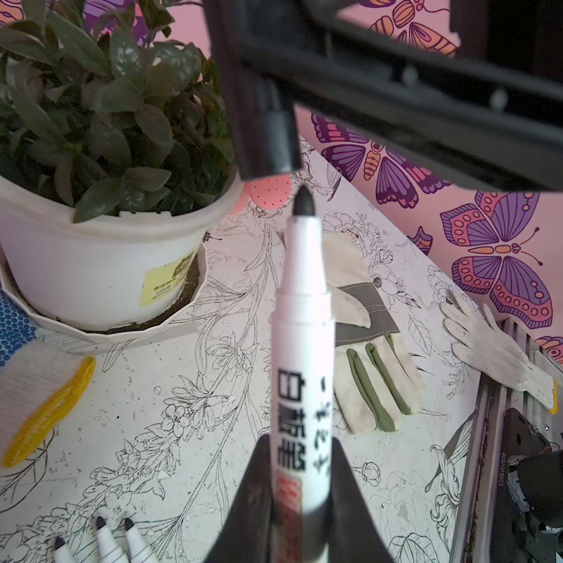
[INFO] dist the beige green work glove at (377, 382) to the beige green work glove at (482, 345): 25.7 cm
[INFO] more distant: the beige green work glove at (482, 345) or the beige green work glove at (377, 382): the beige green work glove at (482, 345)
